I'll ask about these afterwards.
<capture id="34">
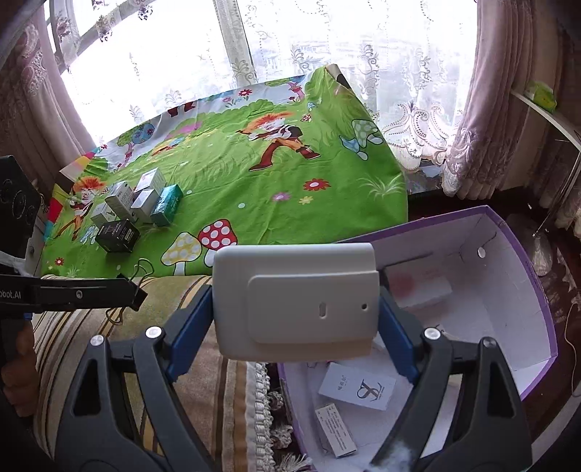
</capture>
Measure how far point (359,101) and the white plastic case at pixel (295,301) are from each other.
36.8 centimeters

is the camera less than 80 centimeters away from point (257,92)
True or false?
true

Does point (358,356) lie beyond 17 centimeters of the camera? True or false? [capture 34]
false

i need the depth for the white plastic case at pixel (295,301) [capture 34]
9.8 centimeters

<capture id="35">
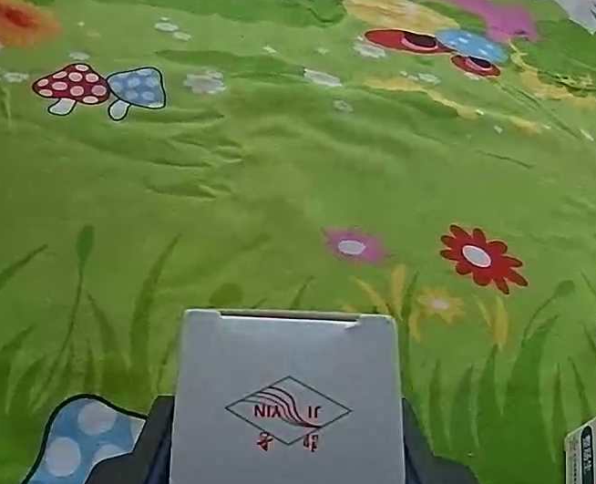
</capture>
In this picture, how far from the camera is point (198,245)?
20.4 centimeters

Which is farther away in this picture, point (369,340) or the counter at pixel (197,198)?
the counter at pixel (197,198)

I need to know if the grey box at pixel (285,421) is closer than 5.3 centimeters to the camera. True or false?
false

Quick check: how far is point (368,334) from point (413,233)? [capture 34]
18.3 centimeters

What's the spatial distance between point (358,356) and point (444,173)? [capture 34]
114.8 centimeters

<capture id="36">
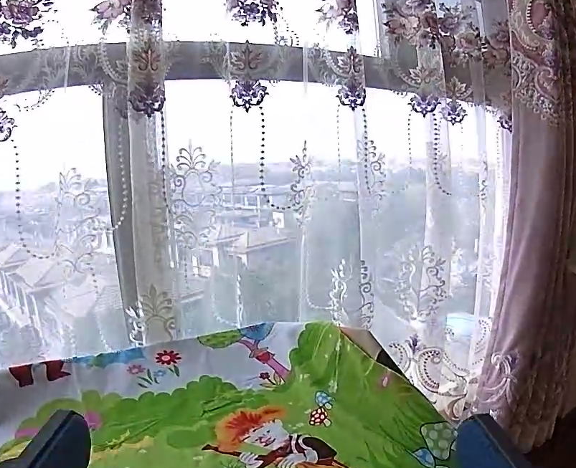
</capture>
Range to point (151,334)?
76.7 centimeters

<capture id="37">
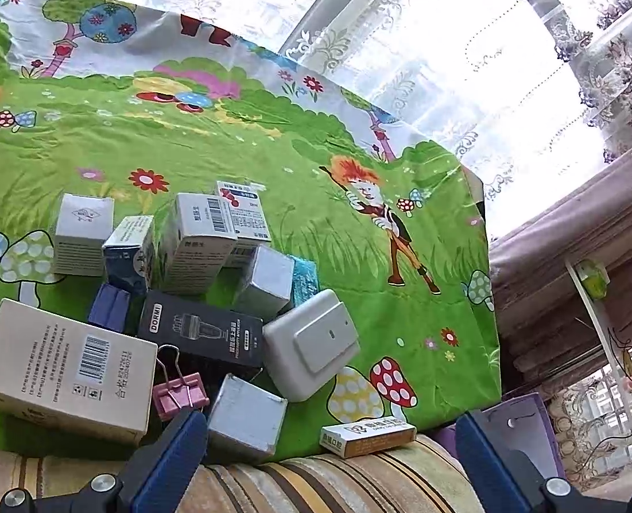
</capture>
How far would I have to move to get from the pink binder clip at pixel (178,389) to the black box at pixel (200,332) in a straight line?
3.9 centimeters

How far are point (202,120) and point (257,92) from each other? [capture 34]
19.3 centimeters

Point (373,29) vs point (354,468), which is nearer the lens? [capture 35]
point (354,468)

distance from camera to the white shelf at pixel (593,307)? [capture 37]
93.9 centimeters

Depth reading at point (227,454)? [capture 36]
51.8 centimeters

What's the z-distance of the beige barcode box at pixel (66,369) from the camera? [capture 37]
13.6 centimeters

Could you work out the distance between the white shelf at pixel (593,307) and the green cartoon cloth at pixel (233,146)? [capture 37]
121.2 centimeters

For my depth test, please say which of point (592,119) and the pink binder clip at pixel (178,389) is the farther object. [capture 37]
point (592,119)

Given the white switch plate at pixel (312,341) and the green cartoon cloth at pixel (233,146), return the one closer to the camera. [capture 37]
the white switch plate

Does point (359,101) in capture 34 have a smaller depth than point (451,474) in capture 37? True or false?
false

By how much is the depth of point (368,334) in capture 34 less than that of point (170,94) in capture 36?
62.7 centimeters

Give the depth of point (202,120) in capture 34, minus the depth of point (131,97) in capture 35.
34.2 centimeters

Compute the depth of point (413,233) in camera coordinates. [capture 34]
24.0 centimeters

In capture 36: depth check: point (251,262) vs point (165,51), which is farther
point (251,262)

